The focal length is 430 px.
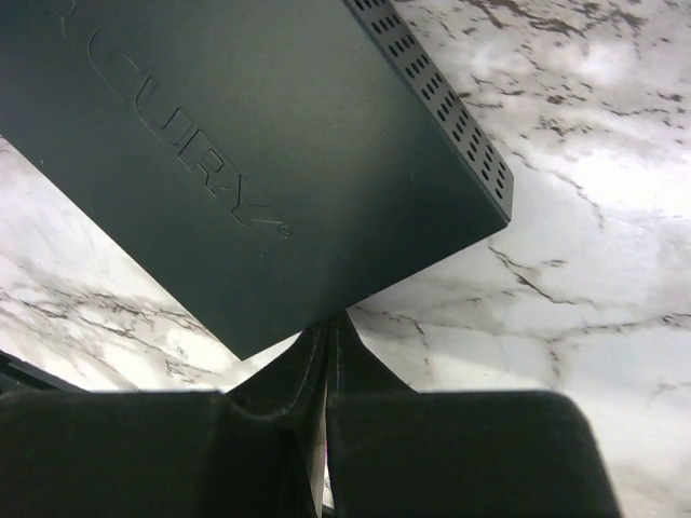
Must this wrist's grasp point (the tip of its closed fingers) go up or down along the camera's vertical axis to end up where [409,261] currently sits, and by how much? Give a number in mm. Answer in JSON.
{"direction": "up", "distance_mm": 20}

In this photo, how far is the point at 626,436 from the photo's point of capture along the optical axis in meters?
0.14

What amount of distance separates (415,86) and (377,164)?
1.8cm

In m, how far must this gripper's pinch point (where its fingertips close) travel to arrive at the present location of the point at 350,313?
0.007

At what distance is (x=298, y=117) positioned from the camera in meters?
0.09

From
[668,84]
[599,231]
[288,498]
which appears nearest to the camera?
[288,498]

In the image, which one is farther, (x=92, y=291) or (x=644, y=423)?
(x=92, y=291)

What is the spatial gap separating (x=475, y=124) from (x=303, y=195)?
0.04 m

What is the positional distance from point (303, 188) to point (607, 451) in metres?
0.14

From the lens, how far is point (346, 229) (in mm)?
104

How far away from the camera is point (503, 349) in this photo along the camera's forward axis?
135 mm

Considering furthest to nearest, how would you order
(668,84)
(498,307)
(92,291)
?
(92,291)
(498,307)
(668,84)

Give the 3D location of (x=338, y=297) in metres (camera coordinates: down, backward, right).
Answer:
(0.010, -0.117, -0.003)

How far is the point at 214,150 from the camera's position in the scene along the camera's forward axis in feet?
0.33

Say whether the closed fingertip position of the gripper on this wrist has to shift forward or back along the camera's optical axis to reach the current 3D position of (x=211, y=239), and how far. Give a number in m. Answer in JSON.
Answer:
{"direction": "back", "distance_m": 0.031}

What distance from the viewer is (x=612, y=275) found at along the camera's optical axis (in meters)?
0.11

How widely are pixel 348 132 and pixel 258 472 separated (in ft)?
0.22

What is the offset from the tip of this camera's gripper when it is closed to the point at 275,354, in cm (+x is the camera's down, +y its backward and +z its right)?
(1.9, -2.6, -2.4)

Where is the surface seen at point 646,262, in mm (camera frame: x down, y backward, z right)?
(0, -105, 74)

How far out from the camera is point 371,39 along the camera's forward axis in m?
0.08

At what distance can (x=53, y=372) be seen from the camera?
26.4 cm

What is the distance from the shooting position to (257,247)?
0.378ft

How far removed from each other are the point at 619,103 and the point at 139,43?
103 mm

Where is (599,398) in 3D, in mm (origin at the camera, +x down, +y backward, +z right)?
(44, -133, 80)

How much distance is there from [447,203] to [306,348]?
48 millimetres

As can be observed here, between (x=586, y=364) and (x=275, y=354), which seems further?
(x=275, y=354)

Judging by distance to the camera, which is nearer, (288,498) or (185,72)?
(288,498)
